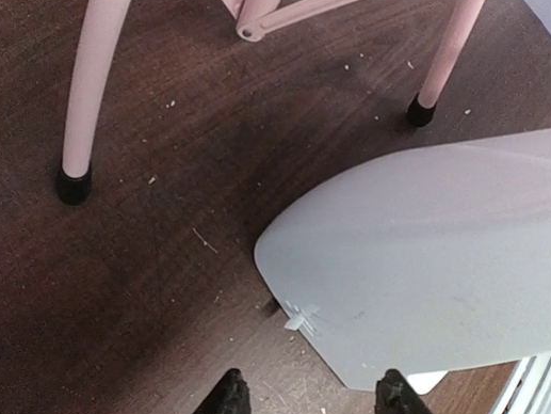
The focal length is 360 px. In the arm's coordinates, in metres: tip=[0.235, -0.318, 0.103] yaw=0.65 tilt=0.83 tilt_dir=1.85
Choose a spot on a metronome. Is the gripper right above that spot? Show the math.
Metronome: pixel (460, 255)
Where the gripper would land: (247, 354)
Gap right in the picture ≈ 0.027 m
Gap up in the picture ≈ 0.035 m
Picture right, in the arm's axes = (cos(yaw), sin(yaw)) = (cos(0.65), sin(0.65)) = (0.796, 0.605)
Picture up, in the arm's axes = (-sin(yaw), cos(yaw)) = (-0.605, 0.796)
Move = gap right × picture right + gap up × picture up = 0.027 × (0.796, 0.605) + 0.035 × (-0.605, 0.796) = (0.000, 0.044) m
Goal = tip + move = (0.235, -0.318) + (0.000, 0.044) = (0.235, -0.274) m
Distance to move = √(0.000² + 0.044²) = 0.044 m
Lined up (within 0.02 m)? 0.044 ≥ 0.02, so no
